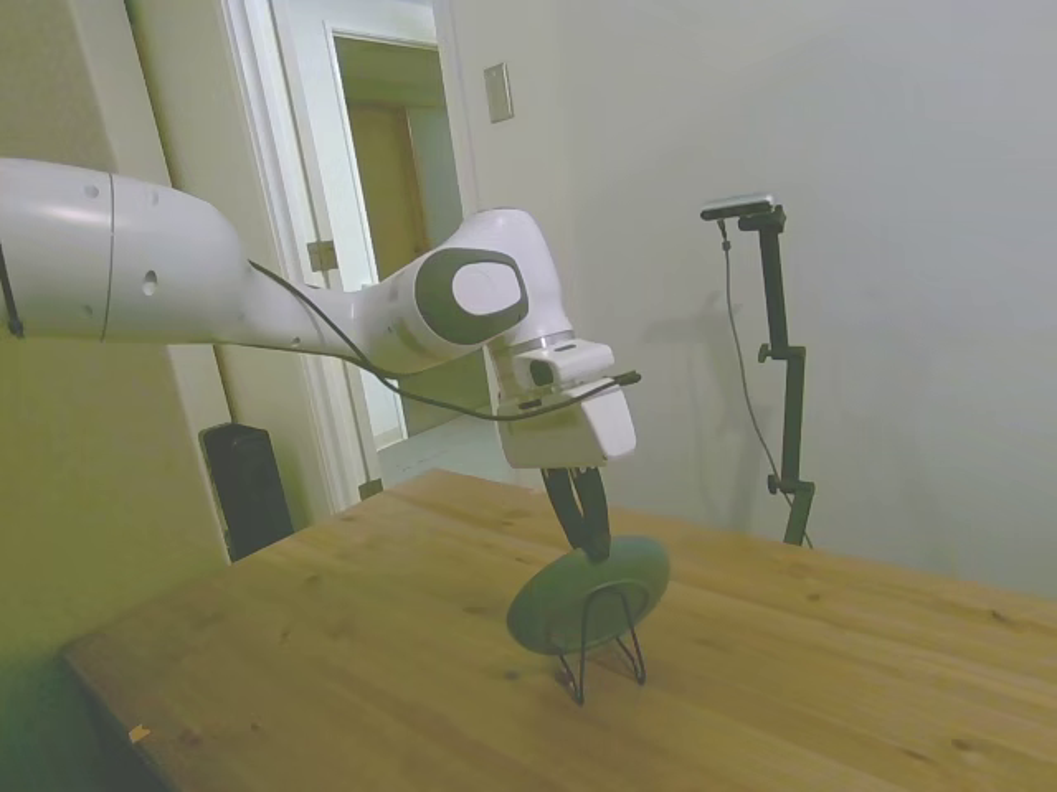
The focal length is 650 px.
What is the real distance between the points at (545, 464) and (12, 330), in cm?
44.3
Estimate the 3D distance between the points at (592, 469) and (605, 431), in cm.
7.0
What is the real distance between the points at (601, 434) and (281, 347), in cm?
29.2
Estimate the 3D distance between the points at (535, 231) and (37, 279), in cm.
39.0
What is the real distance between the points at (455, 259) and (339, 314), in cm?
13.5
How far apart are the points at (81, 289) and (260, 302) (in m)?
0.157
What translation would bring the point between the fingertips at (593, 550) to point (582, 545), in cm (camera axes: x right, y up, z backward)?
-1.0, 0.2, -1.4
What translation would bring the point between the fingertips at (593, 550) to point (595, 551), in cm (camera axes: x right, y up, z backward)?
-0.1, 0.5, 2.6
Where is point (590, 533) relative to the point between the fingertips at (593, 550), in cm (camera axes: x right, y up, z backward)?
-0.6, 2.2, 2.7
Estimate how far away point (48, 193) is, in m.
0.373
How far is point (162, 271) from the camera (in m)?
0.402
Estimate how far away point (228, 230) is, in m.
0.451
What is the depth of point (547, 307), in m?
0.611
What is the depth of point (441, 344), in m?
0.551
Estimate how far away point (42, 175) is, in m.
0.378
